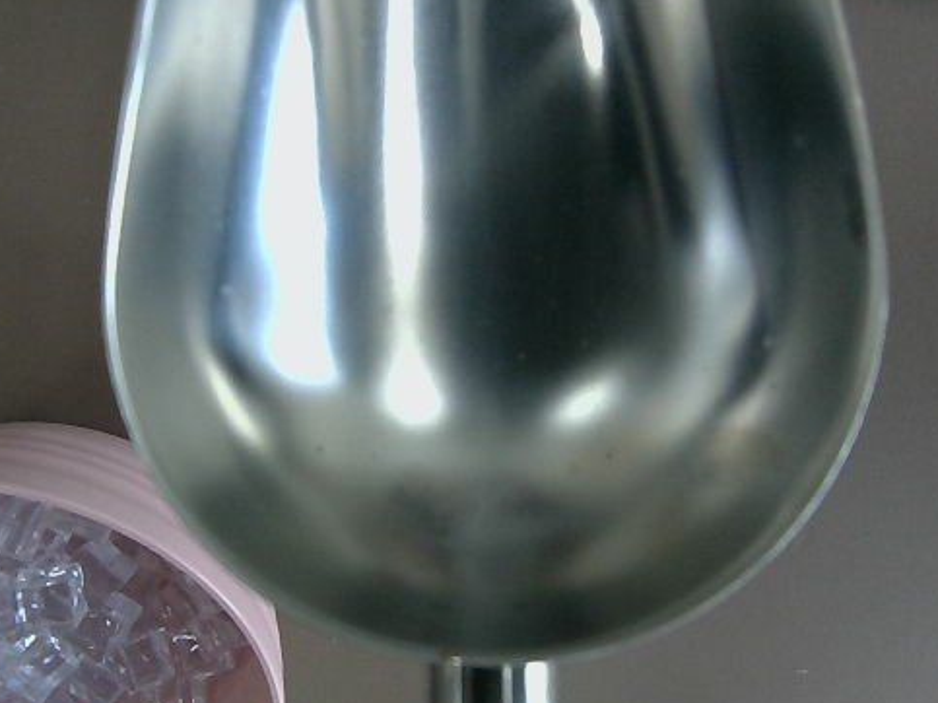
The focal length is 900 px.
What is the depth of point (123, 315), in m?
0.104
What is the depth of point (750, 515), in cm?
11.0
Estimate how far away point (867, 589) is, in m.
0.408
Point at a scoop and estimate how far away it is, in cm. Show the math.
Location: (496, 278)
Edges: (127, 418), (859, 418)
Size in the image = 859 - 127 = 732 px
Real size: about 9.2 cm
Depth = focal length * real size / size in the image = 900 * 9.2 / 732 = 11.3 cm
